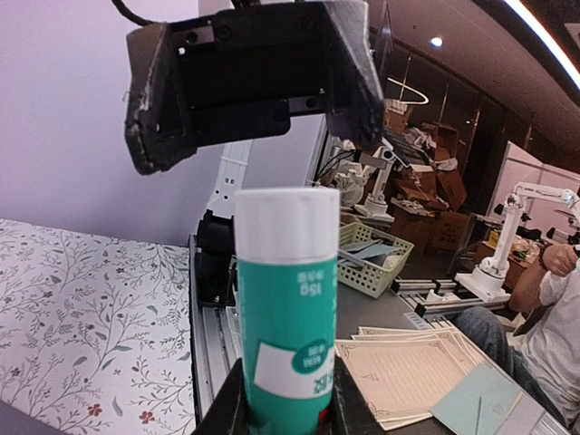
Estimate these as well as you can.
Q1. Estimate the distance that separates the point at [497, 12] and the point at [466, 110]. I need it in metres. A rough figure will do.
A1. Around 1.9 m, point to point.

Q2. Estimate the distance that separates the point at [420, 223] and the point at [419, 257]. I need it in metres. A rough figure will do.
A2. Around 0.4 m, point to point.

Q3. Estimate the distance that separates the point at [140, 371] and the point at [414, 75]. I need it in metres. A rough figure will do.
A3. Around 4.3 m, point to point.

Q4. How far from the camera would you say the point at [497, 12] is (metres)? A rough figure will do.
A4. Roughly 2.2 m.

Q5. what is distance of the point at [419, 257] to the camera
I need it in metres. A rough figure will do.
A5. 3.2 m from the camera.

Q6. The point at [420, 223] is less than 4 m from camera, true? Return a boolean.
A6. true

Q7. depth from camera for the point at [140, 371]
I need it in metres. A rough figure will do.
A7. That's 0.3 m.

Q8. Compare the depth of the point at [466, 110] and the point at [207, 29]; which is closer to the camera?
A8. The point at [207, 29].

